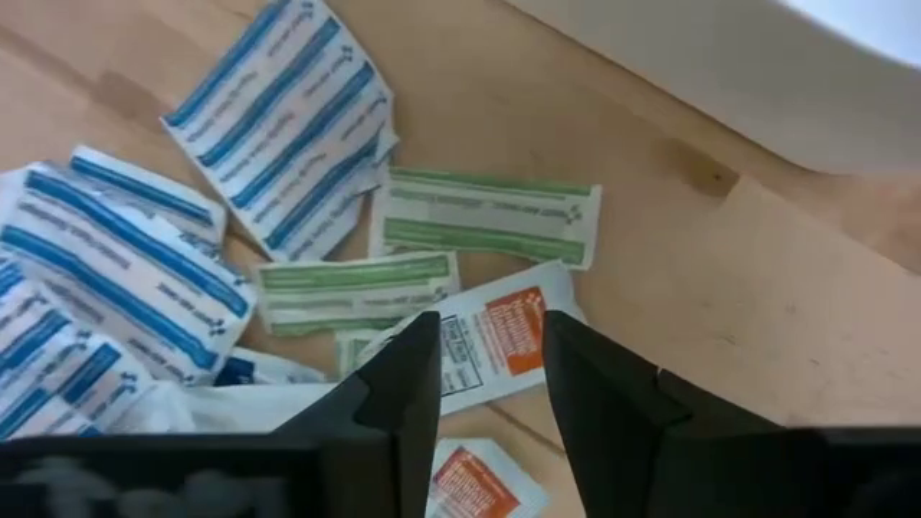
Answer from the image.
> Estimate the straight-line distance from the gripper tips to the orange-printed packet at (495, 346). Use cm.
Estimated at 2.1 centimeters.
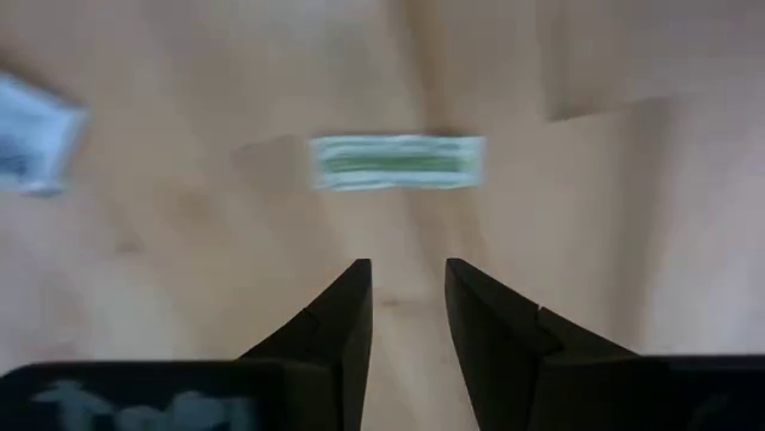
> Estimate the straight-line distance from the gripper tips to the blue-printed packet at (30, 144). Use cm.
Estimated at 15.6 centimeters.
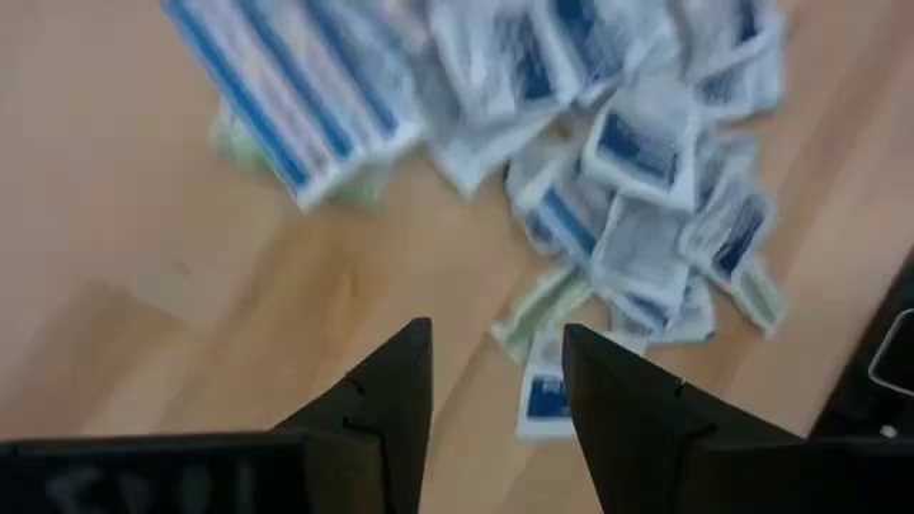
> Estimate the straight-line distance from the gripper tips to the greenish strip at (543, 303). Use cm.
Estimated at 8.4 centimeters.
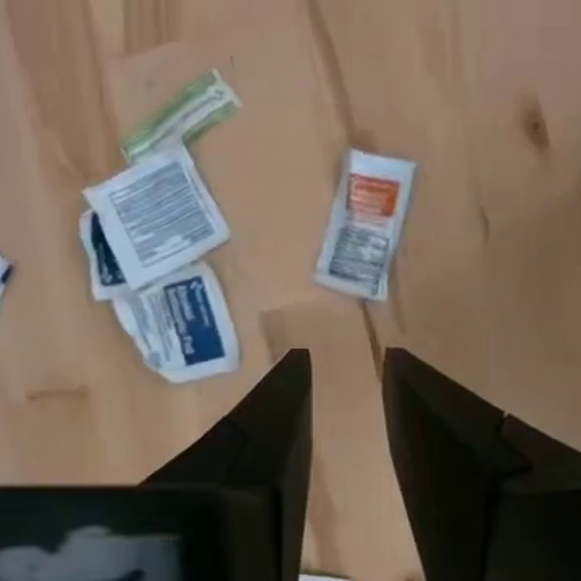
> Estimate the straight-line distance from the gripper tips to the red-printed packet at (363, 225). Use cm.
Estimated at 12.5 centimeters.
